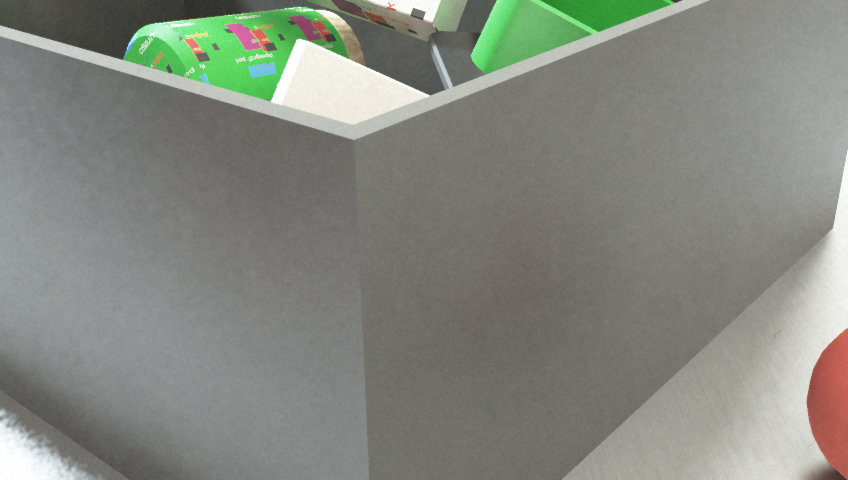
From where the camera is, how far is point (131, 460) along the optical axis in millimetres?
381

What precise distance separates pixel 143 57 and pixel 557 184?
365mm

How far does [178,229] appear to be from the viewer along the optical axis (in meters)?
0.30

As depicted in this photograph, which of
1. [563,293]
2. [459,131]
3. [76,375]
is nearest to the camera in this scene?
[459,131]

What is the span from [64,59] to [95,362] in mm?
119

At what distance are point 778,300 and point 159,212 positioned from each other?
33.5cm

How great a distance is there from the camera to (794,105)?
1.558ft

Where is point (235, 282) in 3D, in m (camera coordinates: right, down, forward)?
(-0.055, 0.013, 0.292)

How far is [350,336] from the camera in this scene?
265 millimetres

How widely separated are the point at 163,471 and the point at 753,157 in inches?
11.32

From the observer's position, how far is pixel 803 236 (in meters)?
0.55

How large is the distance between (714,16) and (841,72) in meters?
0.18

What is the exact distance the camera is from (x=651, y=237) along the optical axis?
1.273 ft

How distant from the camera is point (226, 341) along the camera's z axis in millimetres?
307

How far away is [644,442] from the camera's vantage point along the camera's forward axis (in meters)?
0.41

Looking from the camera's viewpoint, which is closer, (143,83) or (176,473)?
(143,83)

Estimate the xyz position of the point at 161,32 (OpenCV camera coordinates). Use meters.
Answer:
(-0.155, -0.123, 0.588)

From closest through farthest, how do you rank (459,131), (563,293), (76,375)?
(459,131), (563,293), (76,375)

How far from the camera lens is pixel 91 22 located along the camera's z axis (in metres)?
0.83

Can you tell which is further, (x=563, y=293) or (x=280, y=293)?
(x=563, y=293)

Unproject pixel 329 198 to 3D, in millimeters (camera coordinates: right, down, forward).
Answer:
(-24, -10, 251)

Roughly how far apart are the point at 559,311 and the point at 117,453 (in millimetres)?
181

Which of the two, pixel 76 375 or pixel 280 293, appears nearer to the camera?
pixel 280 293
